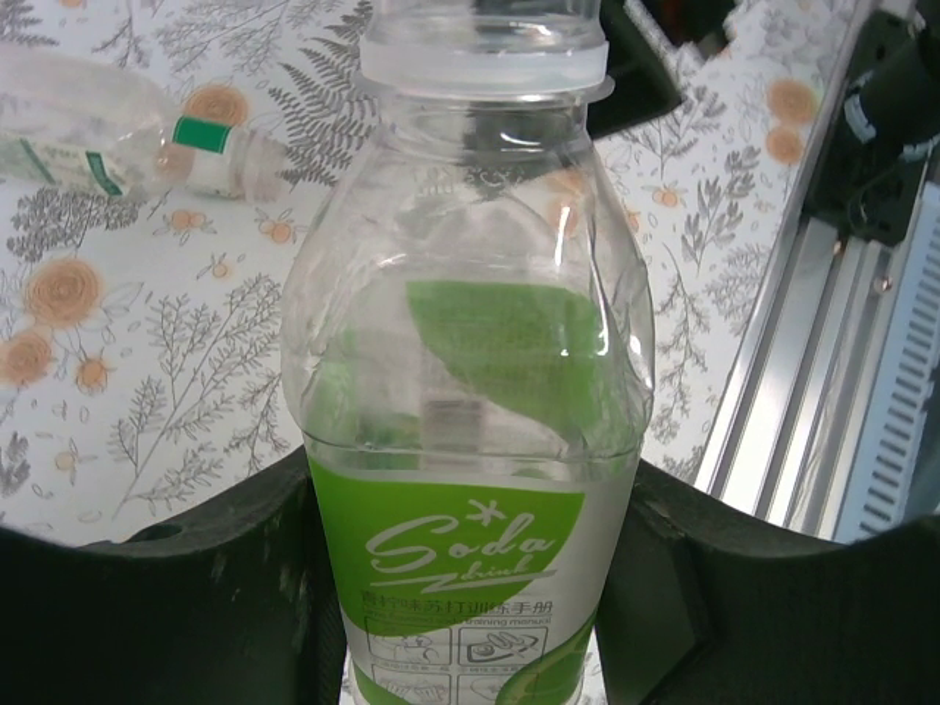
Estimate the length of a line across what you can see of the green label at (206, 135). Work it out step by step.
Actual span ≈ 2.7 cm
Edges: (175, 128), (225, 140)
Apparent span = √((225 - 175)² + (140 - 128)²) = 51 px
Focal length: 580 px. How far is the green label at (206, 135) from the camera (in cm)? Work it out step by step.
Depth = focal length · actual span / apparent span = 580 · 2.7 / 51 = 30.7 cm
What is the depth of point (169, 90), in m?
0.373
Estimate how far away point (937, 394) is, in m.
0.372
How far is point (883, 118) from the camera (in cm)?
39.2
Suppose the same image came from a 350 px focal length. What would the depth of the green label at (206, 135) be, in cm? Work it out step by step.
Depth = focal length · actual span / apparent span = 350 · 2.7 / 51 = 18.5 cm
